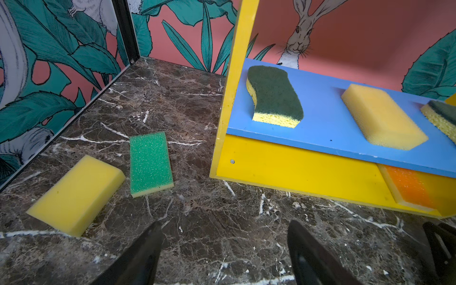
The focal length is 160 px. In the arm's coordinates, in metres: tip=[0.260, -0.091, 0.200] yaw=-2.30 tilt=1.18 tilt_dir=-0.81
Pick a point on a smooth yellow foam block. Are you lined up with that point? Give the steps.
Smooth yellow foam block: pixel (68, 207)
Spot straight below the gripper: (197, 263)
Error right in the picture ≈ -0.191 m
Error up in the picture ≈ 0.058 m
Picture right, in the arm's axes = (cos(yaw), sin(yaw)) = (cos(-2.30), sin(-2.30)) = (-0.666, -0.746)
Picture up, in the arm's axes = (-sin(yaw), cos(yaw)) = (0.746, -0.666)
Move = error right × picture right + error up × picture up = -0.191 × (-0.666, -0.746) + 0.058 × (0.746, -0.666) = (0.170, 0.104) m
New position = tip + move = (0.260, -0.091) + (0.170, 0.104) = (0.430, 0.013) m
Distance to move = √(0.170² + 0.104²) = 0.199 m
Lined up (within 0.02 m)? 0.199 ≥ 0.02, so no
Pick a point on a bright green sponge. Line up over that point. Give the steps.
Bright green sponge: pixel (151, 175)
Spot straight below the gripper: (197, 263)
Error right in the picture ≈ -0.095 m
Error up in the picture ≈ 0.117 m
Picture right, in the arm's axes = (cos(yaw), sin(yaw)) = (cos(-2.30), sin(-2.30)) = (-0.666, -0.746)
Picture up, in the arm's axes = (-sin(yaw), cos(yaw)) = (0.746, -0.666)
Move = error right × picture right + error up × picture up = -0.095 × (-0.666, -0.746) + 0.117 × (0.746, -0.666) = (0.151, -0.007) m
New position = tip + move = (0.260, -0.091) + (0.151, -0.007) = (0.411, -0.098) m
Distance to move = √(0.151² + (-0.007)²) = 0.151 m
Already lined up (within 0.02 m)? 0.151 ≥ 0.02, so no
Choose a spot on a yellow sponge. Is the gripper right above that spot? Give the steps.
Yellow sponge: pixel (388, 128)
Spot straight below the gripper: (197, 263)
Error right in the picture ≈ 0.237 m
Error up in the picture ≈ 0.127 m
Picture right, in the arm's axes = (cos(yaw), sin(yaw)) = (cos(-2.30), sin(-2.30)) = (-0.666, -0.746)
Picture up, in the arm's axes = (-sin(yaw), cos(yaw)) = (0.746, -0.666)
Move = error right × picture right + error up × picture up = 0.237 × (-0.666, -0.746) + 0.127 × (0.746, -0.666) = (-0.063, -0.261) m
New position = tip + move = (0.260, -0.091) + (-0.063, -0.261) = (0.197, -0.352) m
Distance to move = √((-0.063)² + (-0.261)²) = 0.268 m
Lined up (within 0.02 m)? 0.268 ≥ 0.02, so no
